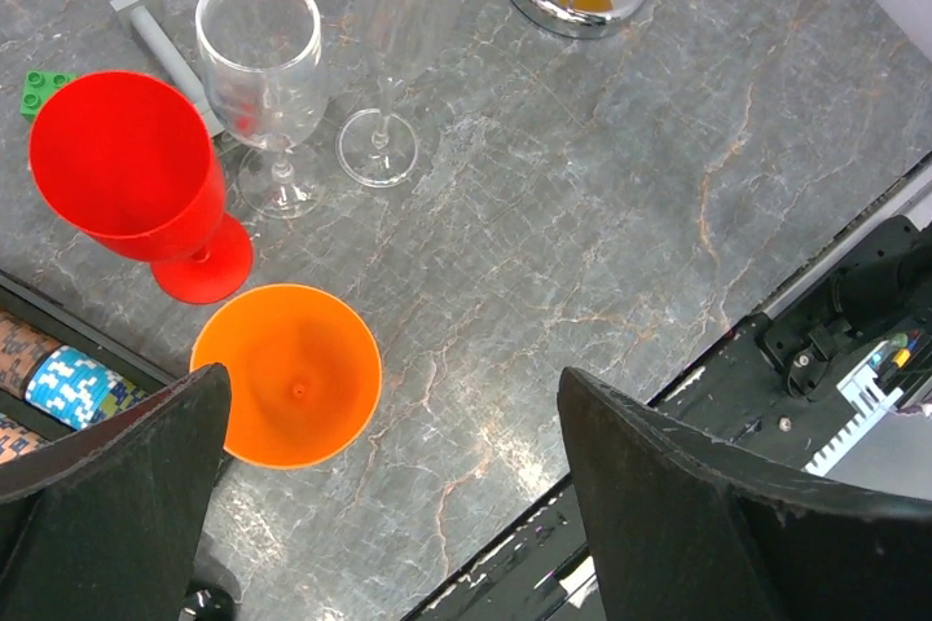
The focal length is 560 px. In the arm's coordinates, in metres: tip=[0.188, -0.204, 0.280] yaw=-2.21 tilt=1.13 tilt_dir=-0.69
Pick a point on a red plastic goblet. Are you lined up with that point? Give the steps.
Red plastic goblet: at (122, 155)
Spot straight below the gripper: (370, 410)
Error right in the image ≈ -0.137 m
Error up in the image ≈ 0.140 m
Image right, in the arm's axes = (cos(yaw), sin(yaw)) = (cos(-2.21), sin(-2.21)) = (-0.597, -0.803)
Image up, in the arm's axes = (-sin(yaw), cos(yaw)) = (0.803, -0.597)
Move = error right * image right + error up * image up = -0.137 * (-0.597, -0.803) + 0.140 * (0.803, -0.597) = (0.194, 0.026) m
Target = tip + move = (0.188, -0.204) + (0.194, 0.026) = (0.382, -0.178) m
Length of the move = sqrt(0.194^2 + 0.026^2) = 0.196 m
Lined up (within 0.02 m)? 0.196 >= 0.02, so no
